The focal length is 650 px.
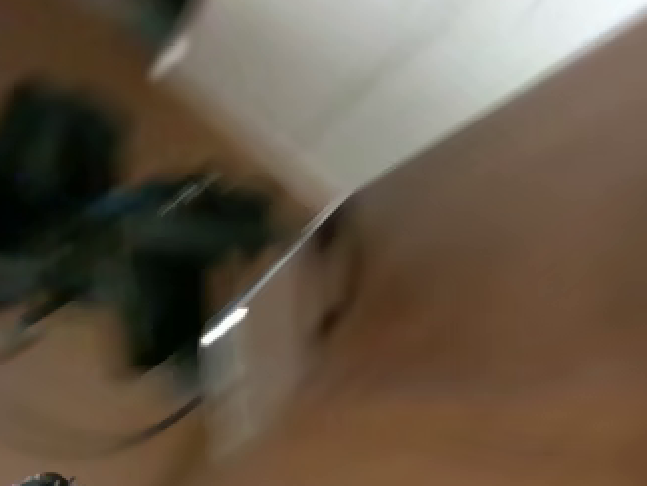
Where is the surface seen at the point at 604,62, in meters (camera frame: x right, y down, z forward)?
(0.274, -0.176, 0.612)

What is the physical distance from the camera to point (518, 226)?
0.523 metres

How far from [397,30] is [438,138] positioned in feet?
0.509

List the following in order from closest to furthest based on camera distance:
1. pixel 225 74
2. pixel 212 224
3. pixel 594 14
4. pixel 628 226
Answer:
pixel 212 224 → pixel 628 226 → pixel 594 14 → pixel 225 74

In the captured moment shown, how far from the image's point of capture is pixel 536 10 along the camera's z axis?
25.20 inches

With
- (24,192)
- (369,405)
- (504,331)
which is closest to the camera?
(24,192)

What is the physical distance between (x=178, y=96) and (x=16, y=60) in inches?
9.04

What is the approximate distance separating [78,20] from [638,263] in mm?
958

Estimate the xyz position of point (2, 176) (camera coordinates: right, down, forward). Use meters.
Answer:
(-0.175, -0.036, 0.378)

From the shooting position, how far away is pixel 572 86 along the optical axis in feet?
2.078

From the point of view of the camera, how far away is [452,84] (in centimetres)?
76.4

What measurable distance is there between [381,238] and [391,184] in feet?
0.481

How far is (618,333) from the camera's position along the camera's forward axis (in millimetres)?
341

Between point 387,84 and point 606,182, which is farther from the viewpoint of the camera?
point 387,84

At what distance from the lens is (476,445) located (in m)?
0.374

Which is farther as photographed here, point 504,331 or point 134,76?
point 134,76

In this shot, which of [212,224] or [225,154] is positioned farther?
[225,154]

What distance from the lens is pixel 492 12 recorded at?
2.191ft

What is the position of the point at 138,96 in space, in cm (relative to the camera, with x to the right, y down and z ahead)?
(-28.7, -22.9, 106.5)

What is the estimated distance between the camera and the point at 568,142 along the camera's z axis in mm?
556

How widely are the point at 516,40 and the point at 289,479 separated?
49.3 centimetres

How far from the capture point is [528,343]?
40.2 cm

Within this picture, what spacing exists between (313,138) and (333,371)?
0.445m
